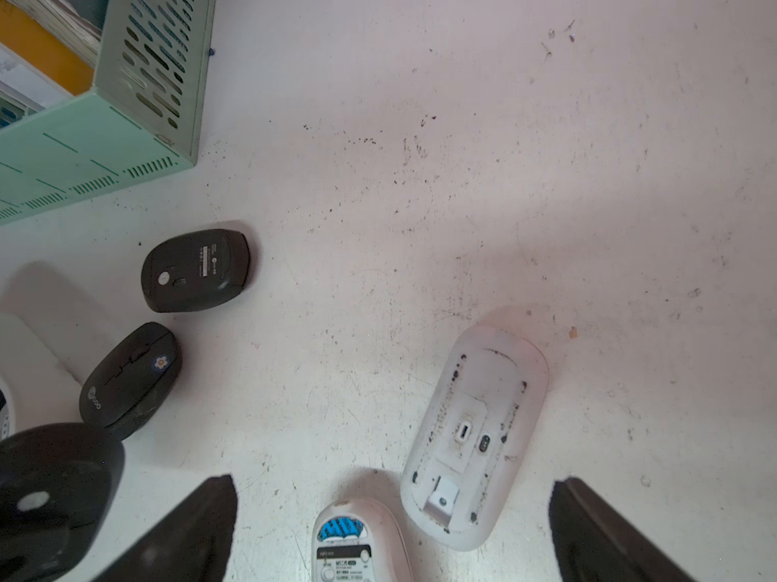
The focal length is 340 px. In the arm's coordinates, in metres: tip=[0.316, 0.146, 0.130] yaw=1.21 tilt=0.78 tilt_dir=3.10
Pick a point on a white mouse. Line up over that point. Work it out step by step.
White mouse: pixel (488, 396)
Spot straight below the gripper: (453, 455)
Offset right in the image ≈ 0.020 m
Offset up in the image ≈ 0.028 m
Image right, in the arm's axes = (cos(yaw), sin(yaw)) = (cos(1.21), sin(1.21)) = (0.353, 0.936)
Image up, in the arm's axes = (-sin(yaw), cos(yaw)) = (-0.936, 0.353)
Move = offset right × image right + offset up × image up = 0.020 × (0.353, 0.936) + 0.028 × (-0.936, 0.353) = (-0.019, 0.029) m
Target = tip + move = (0.316, 0.146) + (-0.019, 0.029) = (0.297, 0.175) m
Distance to move = √((-0.019)² + 0.029²) = 0.035 m
Lined up before the move (within 0.02 m)? 0.035 ≥ 0.02, so no
